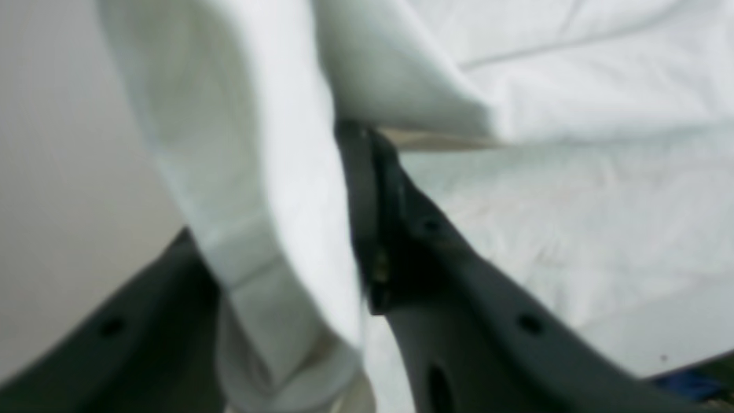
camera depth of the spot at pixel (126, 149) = 142 millimeters
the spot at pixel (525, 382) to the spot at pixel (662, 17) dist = 188 millimeters
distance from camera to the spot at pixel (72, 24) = 126 millimeters
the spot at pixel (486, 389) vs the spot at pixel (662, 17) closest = the spot at pixel (486, 389)
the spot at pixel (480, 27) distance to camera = 162 millimeters
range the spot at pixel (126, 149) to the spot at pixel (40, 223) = 40 millimeters
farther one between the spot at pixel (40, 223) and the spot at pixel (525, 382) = the spot at pixel (40, 223)
